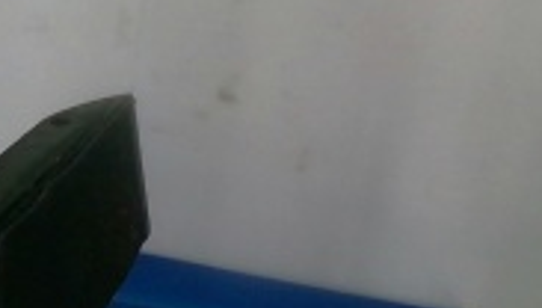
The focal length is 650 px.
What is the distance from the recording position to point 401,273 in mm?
275

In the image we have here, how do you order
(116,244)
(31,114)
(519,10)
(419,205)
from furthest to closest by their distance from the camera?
(31,114) → (419,205) → (519,10) → (116,244)

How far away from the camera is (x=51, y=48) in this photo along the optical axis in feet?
0.92

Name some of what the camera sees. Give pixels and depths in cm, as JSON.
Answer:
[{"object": "bare sheet", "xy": [436, 66], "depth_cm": 24.8}]

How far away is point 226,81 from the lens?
10.52 inches

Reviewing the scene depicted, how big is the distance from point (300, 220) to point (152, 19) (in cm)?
10.4

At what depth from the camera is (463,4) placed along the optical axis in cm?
24.0

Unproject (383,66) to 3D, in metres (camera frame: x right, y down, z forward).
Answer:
(0.045, -0.035, 0.253)

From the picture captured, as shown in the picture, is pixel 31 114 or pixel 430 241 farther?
pixel 31 114

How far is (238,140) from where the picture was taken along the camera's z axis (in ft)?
0.90

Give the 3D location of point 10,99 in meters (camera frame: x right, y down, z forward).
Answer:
(-0.110, -0.024, 0.289)

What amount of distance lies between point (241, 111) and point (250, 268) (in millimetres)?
69

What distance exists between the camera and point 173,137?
0.28 metres

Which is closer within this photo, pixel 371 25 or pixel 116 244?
pixel 116 244

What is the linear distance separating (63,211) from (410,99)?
0.20m

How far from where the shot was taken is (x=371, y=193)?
0.27m

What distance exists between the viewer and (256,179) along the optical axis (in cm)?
27.6

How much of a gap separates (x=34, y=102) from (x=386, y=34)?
0.500 feet
